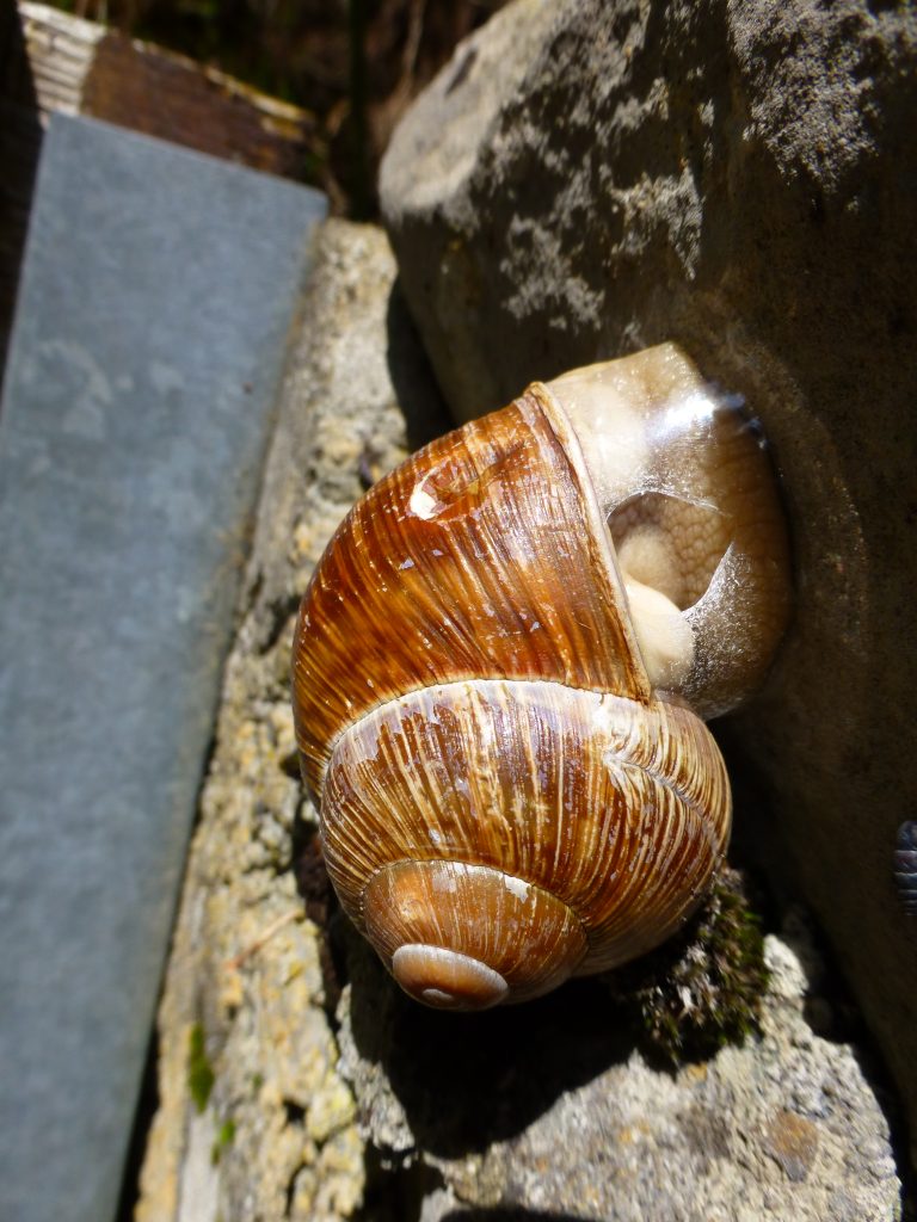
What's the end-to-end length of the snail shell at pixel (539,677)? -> ~4.5 cm
